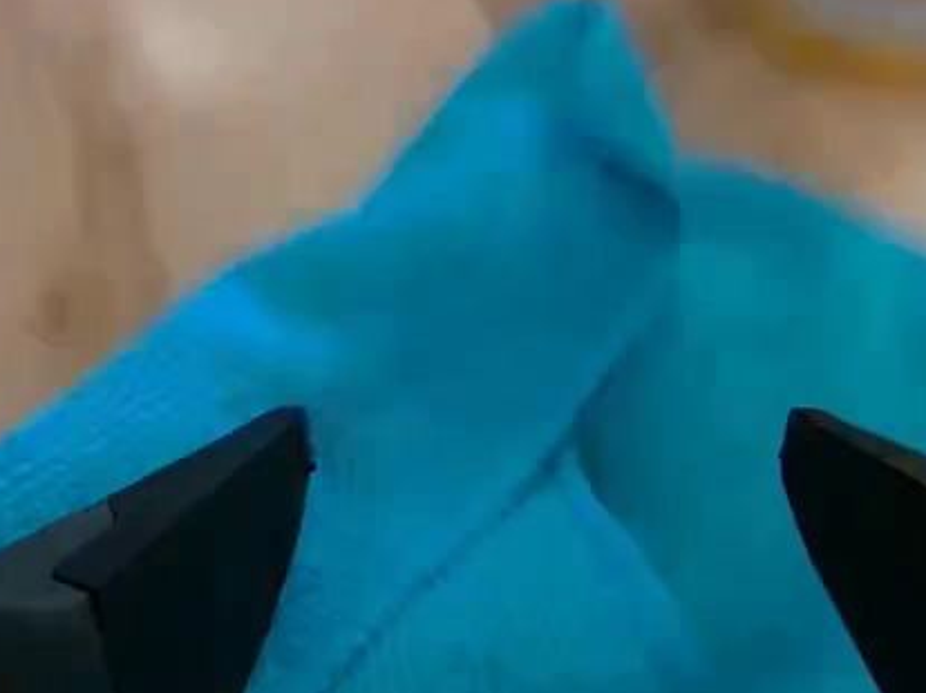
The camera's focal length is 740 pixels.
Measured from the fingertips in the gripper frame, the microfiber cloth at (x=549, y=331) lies zero centimetres left, one centimetre up and four centimetres forward.
